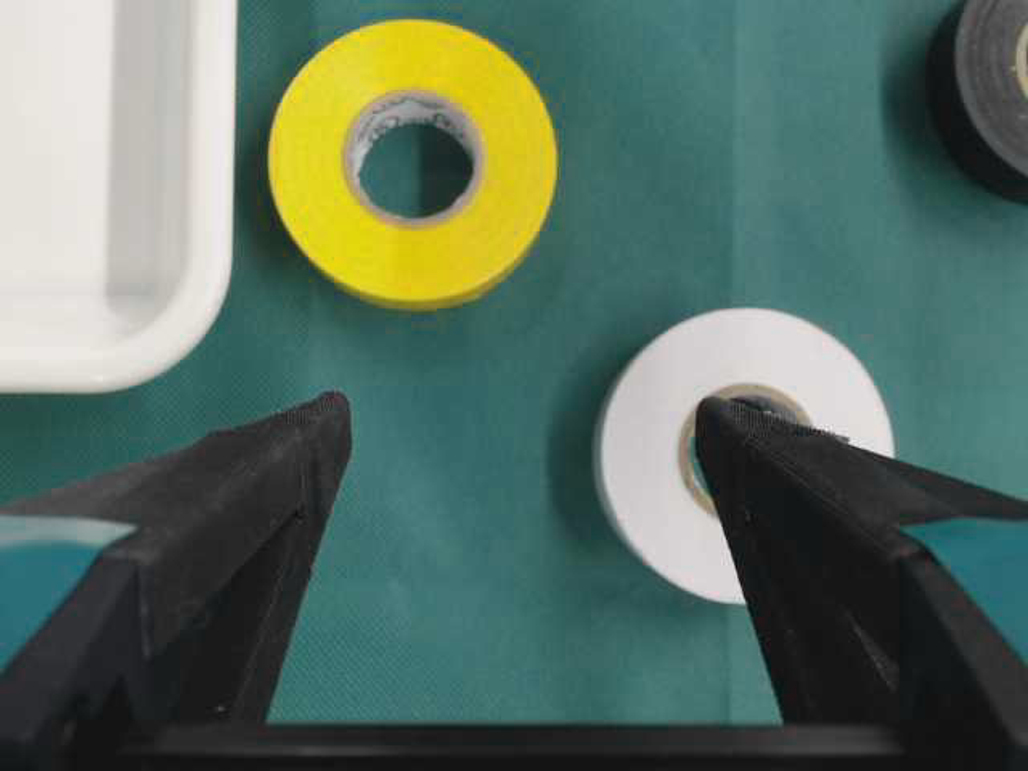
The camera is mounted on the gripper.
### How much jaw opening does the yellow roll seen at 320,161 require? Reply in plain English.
Best guess: 7.5 cm.

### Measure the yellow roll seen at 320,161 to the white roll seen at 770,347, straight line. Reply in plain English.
It comes to 12.4 cm.

